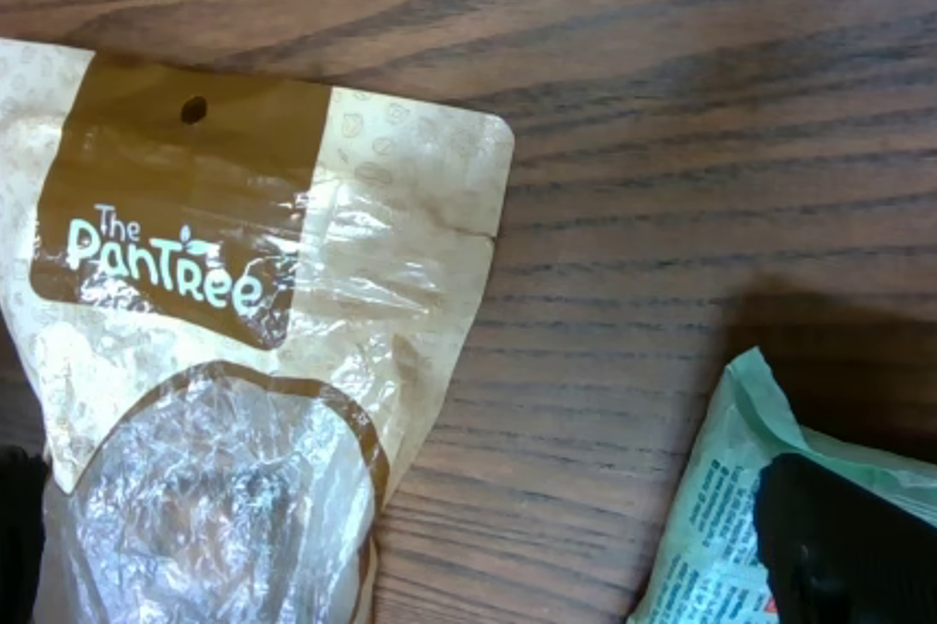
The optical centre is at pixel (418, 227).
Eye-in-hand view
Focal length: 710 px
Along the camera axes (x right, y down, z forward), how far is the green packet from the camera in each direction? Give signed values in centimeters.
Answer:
(6.2, 7.7, 14.9)
